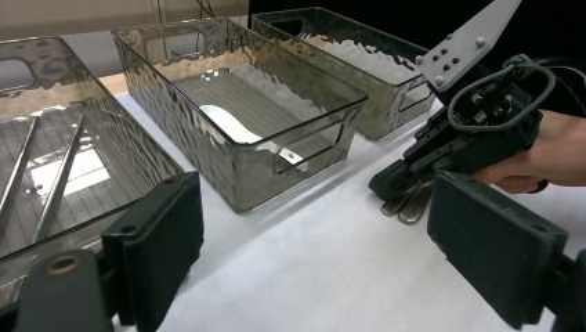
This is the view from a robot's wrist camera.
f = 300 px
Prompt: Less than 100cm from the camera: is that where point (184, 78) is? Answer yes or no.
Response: Yes

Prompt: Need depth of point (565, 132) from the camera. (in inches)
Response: 8.6in

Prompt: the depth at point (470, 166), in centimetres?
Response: 23.0cm

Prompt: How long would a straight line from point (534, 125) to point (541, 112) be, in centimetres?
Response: 0.9cm

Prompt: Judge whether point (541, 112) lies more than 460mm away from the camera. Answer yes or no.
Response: No

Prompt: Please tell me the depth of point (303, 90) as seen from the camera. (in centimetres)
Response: 36.1cm

